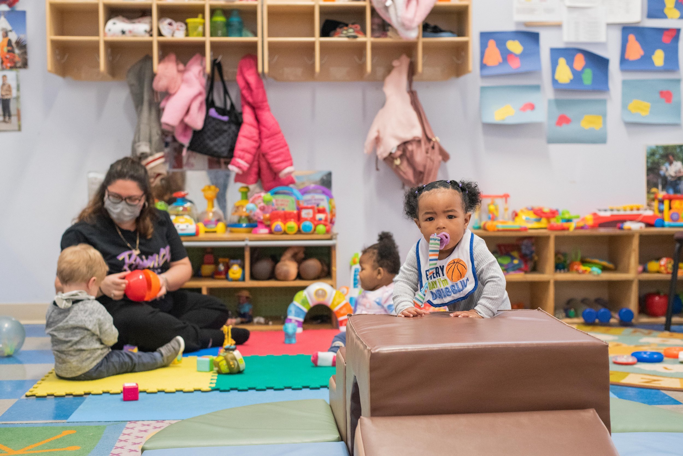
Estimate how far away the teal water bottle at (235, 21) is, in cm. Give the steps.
Opposite edges: (235, 9), (235, 36)
Physical span ~ 18.6 cm
Apparent span = 36 - 9 = 27 px
Focal length ~ 620 px
Depth = focal length * physical span / apparent span = 620 * 18.6 / 27 = 427.1 cm
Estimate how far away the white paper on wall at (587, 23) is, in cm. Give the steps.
Opposite edges: (562, 22), (606, 22)
Physical span ~ 31.5 cm
Apparent span = 606 - 562 = 44 px
Depth = focal length * physical span / apparent span = 620 * 31.5 / 44 = 443.9 cm
